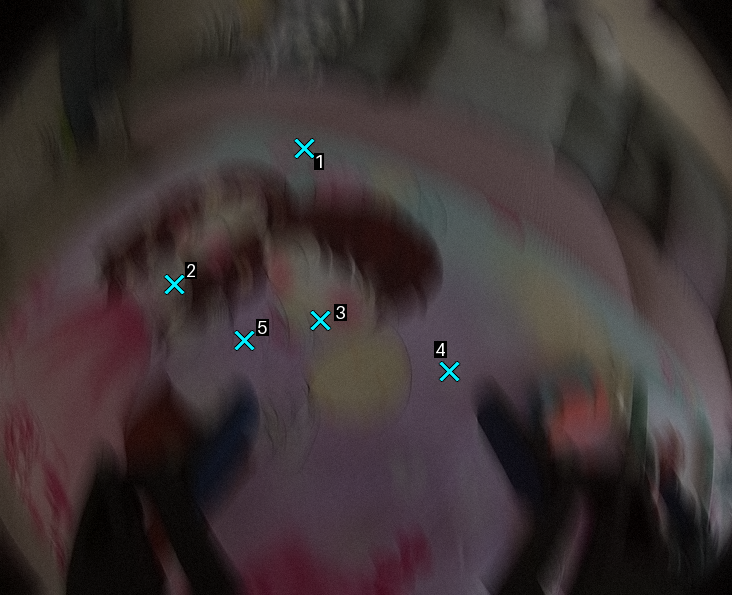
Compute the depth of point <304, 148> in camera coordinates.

321 mm

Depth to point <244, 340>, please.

178 mm

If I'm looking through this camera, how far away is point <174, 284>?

188 mm

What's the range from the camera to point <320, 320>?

194 mm

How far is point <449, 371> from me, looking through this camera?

186 mm

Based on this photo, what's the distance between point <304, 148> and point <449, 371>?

325 mm

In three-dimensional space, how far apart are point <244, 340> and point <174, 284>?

82 mm

